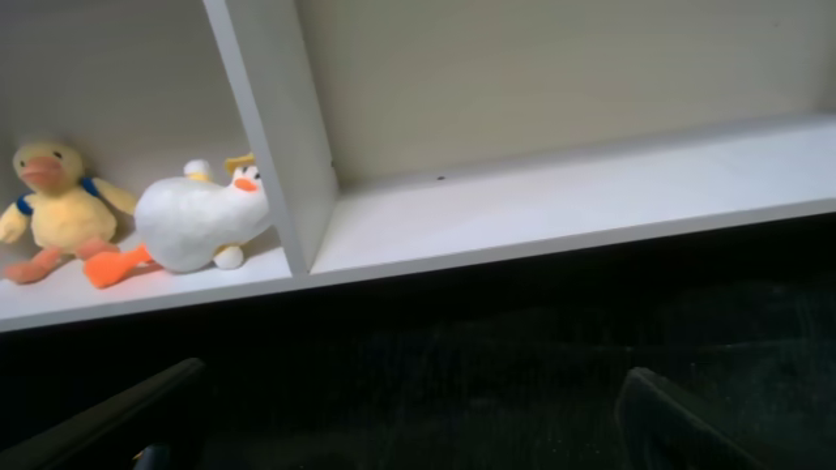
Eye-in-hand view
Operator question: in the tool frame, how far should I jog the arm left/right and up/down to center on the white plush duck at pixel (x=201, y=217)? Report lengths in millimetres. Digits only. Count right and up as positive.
[-167, -65]
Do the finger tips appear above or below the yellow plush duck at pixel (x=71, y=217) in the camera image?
Below.
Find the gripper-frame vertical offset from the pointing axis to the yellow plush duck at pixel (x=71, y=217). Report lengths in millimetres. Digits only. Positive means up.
-93
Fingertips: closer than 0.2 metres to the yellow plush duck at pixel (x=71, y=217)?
No.
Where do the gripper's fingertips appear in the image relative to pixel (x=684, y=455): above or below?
Above.
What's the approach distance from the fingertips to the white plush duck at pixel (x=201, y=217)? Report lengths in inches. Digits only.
8.6
